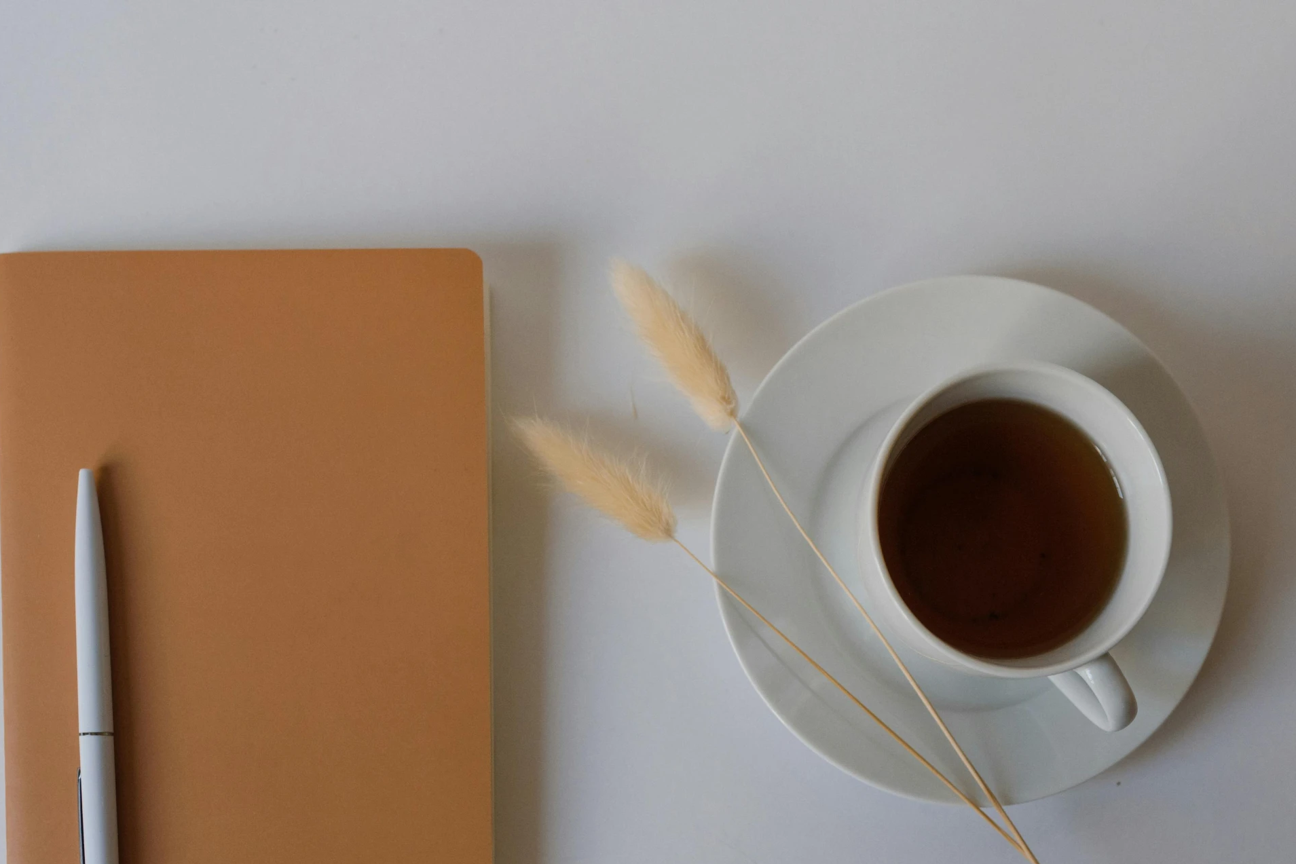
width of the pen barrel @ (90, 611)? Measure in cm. About 0.9 centimetres.
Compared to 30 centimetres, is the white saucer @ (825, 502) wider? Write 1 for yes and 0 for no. 0
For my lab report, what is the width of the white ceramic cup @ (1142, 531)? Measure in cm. About 8.0 centimetres.
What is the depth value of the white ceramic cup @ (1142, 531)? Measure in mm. About 305 millimetres.
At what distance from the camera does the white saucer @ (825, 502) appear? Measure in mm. About 336 millimetres.
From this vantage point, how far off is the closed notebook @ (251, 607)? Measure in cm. About 35.8 centimetres.
